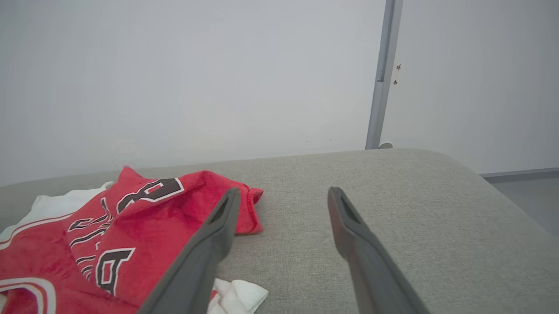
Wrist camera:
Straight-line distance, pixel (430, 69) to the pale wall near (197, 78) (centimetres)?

61

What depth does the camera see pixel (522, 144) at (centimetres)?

72

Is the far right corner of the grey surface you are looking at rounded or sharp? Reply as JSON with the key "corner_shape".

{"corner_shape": "rounded"}

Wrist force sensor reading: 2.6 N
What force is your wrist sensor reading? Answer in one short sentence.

My wrist force sensor reads 2.6 N.

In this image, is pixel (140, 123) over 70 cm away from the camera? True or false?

False.

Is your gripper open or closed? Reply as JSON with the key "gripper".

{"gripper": "open"}

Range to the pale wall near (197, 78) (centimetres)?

51

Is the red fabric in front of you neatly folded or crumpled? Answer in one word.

Crumpled

